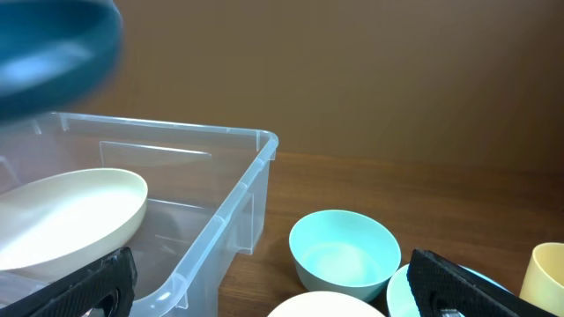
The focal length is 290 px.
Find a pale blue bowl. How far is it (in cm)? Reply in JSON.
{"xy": [344, 246], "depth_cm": 36.4}
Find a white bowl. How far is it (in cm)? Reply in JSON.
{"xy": [71, 215], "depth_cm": 38.3}
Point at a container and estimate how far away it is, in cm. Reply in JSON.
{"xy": [203, 164], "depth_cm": 40.8}
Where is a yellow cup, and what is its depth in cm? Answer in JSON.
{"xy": [543, 283], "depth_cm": 23.4}
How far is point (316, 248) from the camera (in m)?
0.359
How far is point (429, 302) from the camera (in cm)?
8.5
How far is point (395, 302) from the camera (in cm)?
26.8
